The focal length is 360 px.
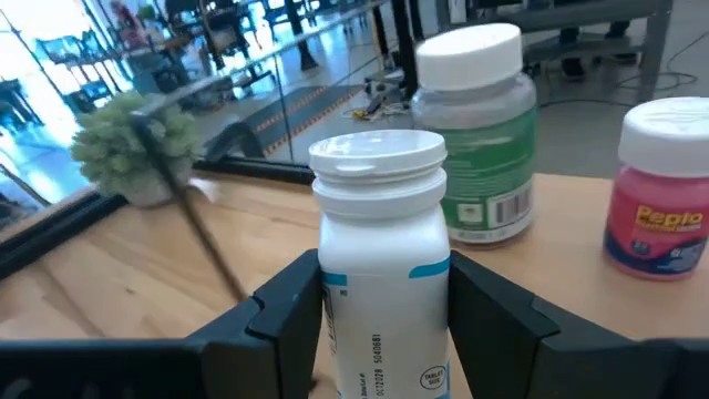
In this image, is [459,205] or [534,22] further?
[534,22]

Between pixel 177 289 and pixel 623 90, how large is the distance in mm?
2701

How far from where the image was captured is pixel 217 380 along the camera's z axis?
40 millimetres

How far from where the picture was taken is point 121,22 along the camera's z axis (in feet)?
11.916

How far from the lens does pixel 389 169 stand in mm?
87

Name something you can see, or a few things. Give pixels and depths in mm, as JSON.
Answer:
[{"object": "white-capped white medicine bottle", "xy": [381, 276], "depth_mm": 90}, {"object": "green-labelled bottle", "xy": [481, 144], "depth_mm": 176}]

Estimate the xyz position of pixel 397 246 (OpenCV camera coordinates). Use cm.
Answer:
(1.1, 1.1, 8.9)

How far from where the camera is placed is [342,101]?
3230 mm

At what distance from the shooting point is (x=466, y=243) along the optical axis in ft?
0.714

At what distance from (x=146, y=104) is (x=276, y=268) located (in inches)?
11.08

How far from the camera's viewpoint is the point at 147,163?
43.0 cm

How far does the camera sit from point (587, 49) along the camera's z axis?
2289 mm

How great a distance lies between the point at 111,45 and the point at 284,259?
442.9 centimetres

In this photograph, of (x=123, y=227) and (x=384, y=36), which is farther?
(x=384, y=36)

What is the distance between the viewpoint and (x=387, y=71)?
3114 millimetres

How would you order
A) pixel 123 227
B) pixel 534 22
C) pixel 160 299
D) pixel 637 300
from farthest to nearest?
pixel 534 22 → pixel 123 227 → pixel 160 299 → pixel 637 300

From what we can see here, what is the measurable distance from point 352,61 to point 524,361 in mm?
4440

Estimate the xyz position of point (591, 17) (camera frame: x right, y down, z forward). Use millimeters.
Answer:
(1323, -1016, 1963)
